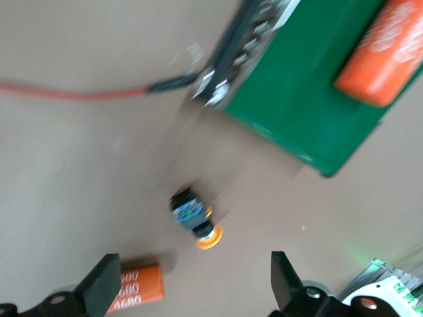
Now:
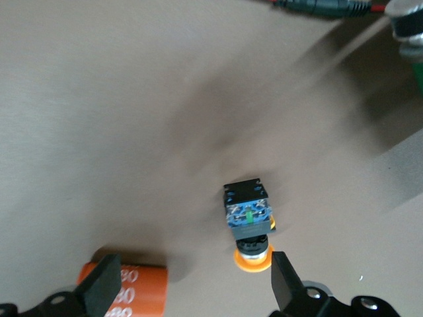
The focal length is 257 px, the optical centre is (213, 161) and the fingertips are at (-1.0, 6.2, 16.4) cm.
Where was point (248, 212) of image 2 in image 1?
[187, 211]
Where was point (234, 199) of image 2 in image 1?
[176, 206]
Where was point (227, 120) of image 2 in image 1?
[152, 161]
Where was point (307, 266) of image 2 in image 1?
[258, 232]
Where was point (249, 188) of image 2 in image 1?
[184, 195]
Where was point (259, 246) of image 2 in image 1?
[206, 229]
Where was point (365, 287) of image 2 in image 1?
[311, 234]
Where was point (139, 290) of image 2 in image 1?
[141, 283]
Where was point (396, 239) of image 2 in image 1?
[312, 194]
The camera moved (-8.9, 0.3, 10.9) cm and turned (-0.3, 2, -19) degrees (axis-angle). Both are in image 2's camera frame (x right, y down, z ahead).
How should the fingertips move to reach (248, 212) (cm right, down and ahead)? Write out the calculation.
Match in image 1: (187, 211)
Lens distortion: small
Without the rotation = (187, 211) rotated by (0.3, -2, 19) degrees = (163, 197)
Disparity in x = 163 − 248 = -85 px
Pixels from centre = 163 − 213 = -50 px
Depth = (focal length × move right − pixels from centre × move ahead) / disparity = (257 × (-8.9) − (-50) × 10.9) / (-85) = (-2287.3 − (-545)) / (-85) = -1742.3 / (-85) = 20.5 cm
Right of the camera = (x − centre x) × depth / focal length = (248 − 213) × 20.5 / 257 = 2.8 cm
Down from the camera = (y − centre y) × depth / focal length = (212 − 161) × 20.5 / 257 = 4.1 cm
From the fingertips = (right, down, depth) − fingertips = (2.8, 4.1, 20.5) − (-1.0, 6.2, 16.4) = (3.8, -2.1, 4.1) cm
Between the fingers? no
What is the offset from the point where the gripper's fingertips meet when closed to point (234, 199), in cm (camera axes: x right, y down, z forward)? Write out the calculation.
Match in image 1: (176, 206)
Lens distortion: small
Without the rotation = (176, 206) rotated by (0.3, -2, 19) degrees = (154, 189)
Disparity in x = 154 − 234 = -80 px
Pixels from centre = 154 − 213 = -59 px
Depth = (focal length × move right − pixels from centre × move ahead) / disparity = (257 × (-8.9) − (-59) × 10.9) / (-80) = (-2287.3 − (-643.1)) / (-80) = -1644.2 / (-80) = 20.6 cm
Right of the camera = (x − centre x) × depth / focal length = (234 − 213) × 20.6 / 257 = 1.7 cm
Down from the camera = (y − centre y) × depth / focal length = (199 − 161) × 20.6 / 257 = 3.0 cm
From the fingertips = (right, down, depth) − fingertips = (1.7, 3.0, 20.6) − (-1.0, 6.2, 16.4) = (2.7, -3.2, 4.2) cm
Between the fingers? no
